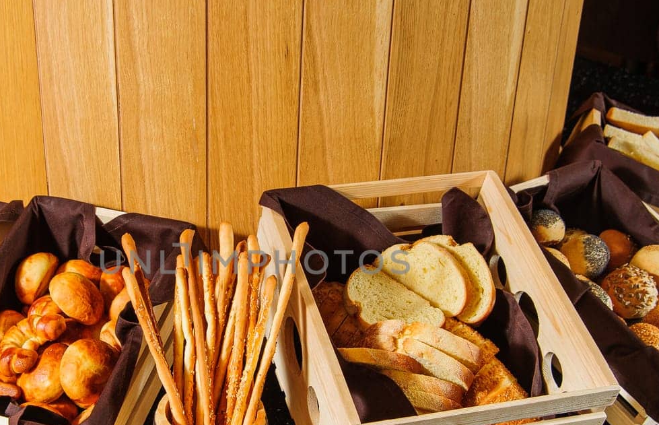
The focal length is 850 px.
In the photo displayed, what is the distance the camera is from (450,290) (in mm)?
1310

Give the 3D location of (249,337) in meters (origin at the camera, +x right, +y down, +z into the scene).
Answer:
(-0.10, 0.16, 1.07)

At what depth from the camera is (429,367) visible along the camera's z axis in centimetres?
119

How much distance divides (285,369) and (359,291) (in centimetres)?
16

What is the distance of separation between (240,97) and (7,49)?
382mm

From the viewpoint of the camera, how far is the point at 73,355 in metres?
1.11

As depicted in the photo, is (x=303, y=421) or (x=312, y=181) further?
(x=312, y=181)

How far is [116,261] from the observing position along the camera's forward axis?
1.39 meters

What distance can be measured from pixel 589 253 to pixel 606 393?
15.0 inches

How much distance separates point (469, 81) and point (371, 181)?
0.76 feet

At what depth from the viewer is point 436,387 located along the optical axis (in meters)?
1.15

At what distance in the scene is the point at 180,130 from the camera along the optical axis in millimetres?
1356

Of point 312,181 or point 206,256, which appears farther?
point 312,181

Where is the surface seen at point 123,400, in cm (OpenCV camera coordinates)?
(-28, 26, 112)

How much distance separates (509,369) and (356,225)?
329mm

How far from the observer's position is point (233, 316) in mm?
1083

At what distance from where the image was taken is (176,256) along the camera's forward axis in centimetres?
135

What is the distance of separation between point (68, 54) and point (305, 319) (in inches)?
22.2

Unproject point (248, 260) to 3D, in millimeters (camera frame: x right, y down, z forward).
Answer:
(-111, 66, 1156)

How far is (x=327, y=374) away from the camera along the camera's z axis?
1.07m

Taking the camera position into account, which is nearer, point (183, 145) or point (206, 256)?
point (206, 256)
